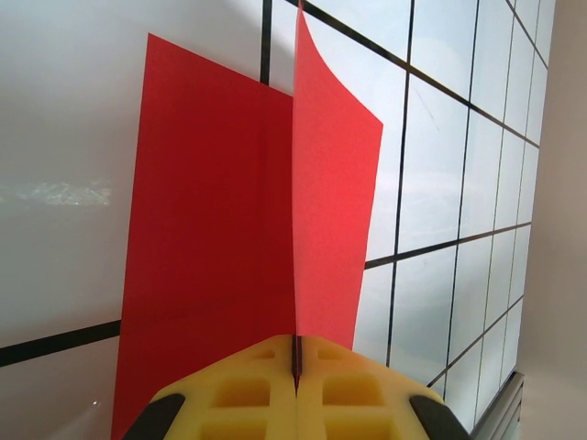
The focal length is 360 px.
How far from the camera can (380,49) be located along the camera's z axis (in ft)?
0.541

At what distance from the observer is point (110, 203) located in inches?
3.37

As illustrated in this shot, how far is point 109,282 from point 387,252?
0.139 meters

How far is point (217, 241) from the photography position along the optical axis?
10.9 centimetres

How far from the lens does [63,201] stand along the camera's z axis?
78 mm

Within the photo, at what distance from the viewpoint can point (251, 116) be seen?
11.4cm

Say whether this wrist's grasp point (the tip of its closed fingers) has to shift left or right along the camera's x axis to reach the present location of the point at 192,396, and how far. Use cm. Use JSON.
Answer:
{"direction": "left", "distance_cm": 1.9}

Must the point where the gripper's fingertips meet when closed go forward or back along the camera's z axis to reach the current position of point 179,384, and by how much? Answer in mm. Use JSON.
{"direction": "back", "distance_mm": 25}

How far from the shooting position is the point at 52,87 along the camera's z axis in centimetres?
7.5

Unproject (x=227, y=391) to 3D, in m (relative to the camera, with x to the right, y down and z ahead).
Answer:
(-0.013, 0.034, 0.072)

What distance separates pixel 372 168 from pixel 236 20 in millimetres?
91

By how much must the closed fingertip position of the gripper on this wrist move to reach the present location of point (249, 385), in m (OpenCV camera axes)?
(-0.010, -0.001, -0.021)

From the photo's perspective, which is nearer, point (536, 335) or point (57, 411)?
point (57, 411)

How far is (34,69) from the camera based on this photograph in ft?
0.237

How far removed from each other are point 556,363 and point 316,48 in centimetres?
60.9

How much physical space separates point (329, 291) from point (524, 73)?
36.4 centimetres

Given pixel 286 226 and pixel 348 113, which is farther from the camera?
pixel 348 113

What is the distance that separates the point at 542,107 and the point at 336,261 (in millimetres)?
467

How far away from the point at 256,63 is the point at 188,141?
0.118ft

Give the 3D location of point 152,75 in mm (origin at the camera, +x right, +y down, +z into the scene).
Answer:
(-35, -36, 90)

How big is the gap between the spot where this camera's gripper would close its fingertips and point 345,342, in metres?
0.078

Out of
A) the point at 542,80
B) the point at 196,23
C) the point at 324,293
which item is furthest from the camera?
the point at 542,80

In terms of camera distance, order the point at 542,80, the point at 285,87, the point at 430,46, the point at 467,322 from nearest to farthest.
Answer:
the point at 285,87
the point at 430,46
the point at 467,322
the point at 542,80

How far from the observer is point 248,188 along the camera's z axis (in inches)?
4.55

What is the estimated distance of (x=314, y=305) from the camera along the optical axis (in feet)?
0.464

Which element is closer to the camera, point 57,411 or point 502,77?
point 57,411

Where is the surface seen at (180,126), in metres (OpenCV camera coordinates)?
(-0.030, -0.025, 0.096)
